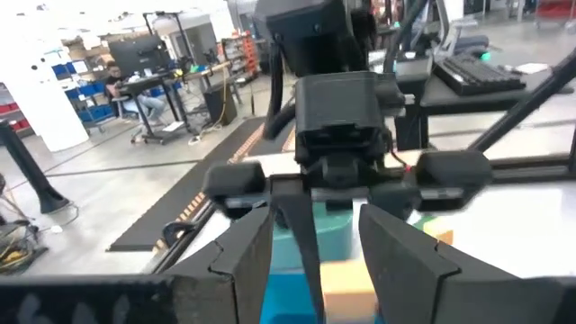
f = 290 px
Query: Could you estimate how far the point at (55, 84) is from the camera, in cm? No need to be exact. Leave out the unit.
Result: 471
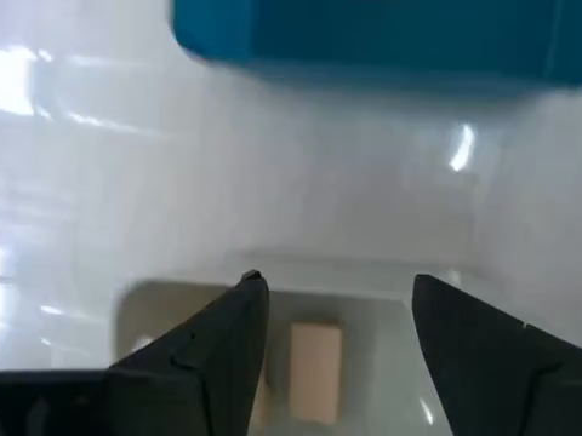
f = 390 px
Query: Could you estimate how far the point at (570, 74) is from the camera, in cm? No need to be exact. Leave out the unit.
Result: 17
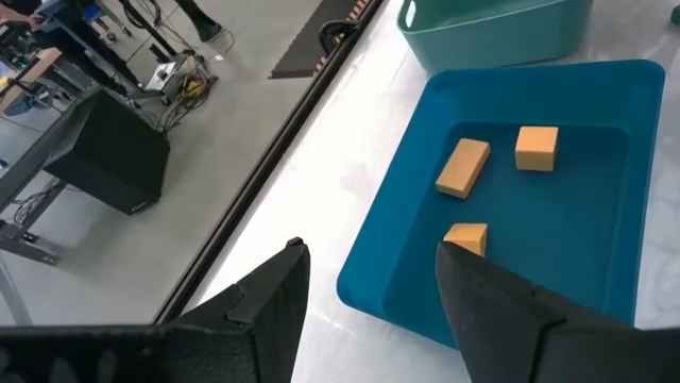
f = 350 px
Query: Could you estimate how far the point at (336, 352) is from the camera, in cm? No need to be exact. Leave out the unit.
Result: 32
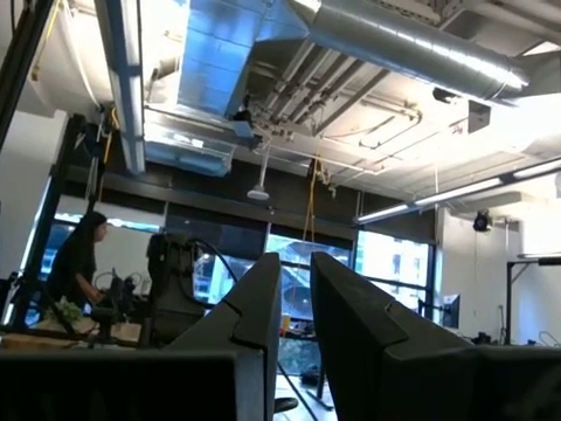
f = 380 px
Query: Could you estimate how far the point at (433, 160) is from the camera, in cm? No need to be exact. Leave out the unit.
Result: 411
